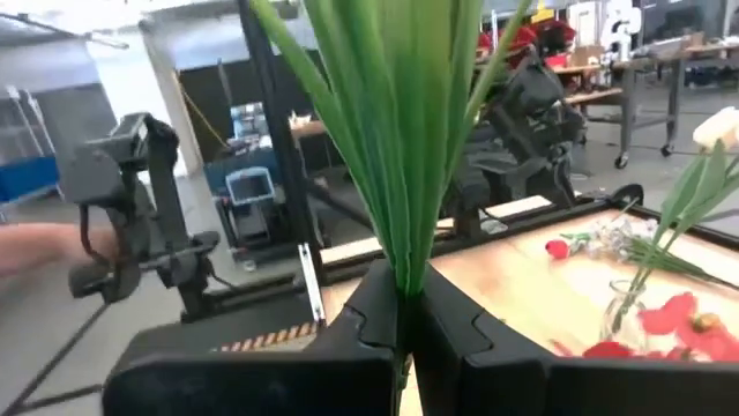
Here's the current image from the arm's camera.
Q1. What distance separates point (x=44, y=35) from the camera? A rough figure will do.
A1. That's 377 cm.

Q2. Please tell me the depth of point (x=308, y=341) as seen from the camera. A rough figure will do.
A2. Roughly 64 cm.

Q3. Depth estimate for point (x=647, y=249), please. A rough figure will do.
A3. Close to 67 cm.

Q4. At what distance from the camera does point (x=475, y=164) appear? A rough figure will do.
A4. 76 cm, roughly.

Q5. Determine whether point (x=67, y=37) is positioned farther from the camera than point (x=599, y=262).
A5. Yes.

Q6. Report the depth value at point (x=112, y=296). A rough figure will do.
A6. Its depth is about 52 cm.

